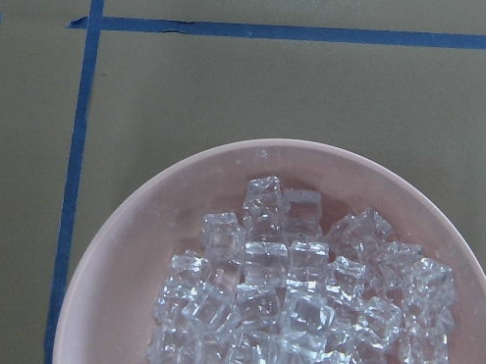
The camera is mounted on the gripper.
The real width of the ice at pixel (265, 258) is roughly 2.3 cm.
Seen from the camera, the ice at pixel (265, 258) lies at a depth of 25.9 cm.
